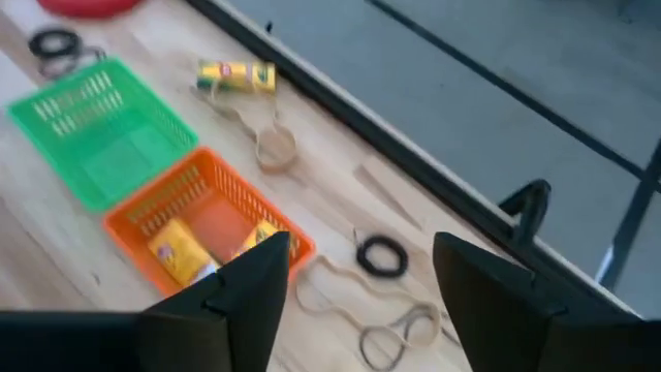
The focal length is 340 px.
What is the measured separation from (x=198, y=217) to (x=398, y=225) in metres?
0.215

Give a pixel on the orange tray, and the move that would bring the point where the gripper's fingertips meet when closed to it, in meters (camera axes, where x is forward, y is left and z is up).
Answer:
(212,223), offset (0.238, 0.133, -0.018)

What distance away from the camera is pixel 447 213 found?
393 millimetres

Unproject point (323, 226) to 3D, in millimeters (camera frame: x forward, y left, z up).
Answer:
(366, 8, -42)

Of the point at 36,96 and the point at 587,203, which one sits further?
the point at 587,203

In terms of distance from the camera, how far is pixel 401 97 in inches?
64.96

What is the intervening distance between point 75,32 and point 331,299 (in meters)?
0.477

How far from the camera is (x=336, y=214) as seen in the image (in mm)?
375

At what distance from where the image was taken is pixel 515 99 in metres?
1.751

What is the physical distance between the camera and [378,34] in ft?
6.062

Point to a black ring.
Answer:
[382, 254]

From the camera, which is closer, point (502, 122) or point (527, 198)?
point (527, 198)

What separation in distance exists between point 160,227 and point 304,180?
15.8 centimetres

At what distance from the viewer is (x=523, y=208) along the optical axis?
1.301 ft

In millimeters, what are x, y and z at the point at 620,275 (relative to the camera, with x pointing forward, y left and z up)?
(1347, -1173, -353)

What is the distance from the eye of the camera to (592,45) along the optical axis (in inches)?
81.07

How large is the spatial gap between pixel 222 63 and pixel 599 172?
72.58 inches

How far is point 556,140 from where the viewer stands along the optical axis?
5.421 feet

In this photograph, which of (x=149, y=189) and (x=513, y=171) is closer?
(x=149, y=189)
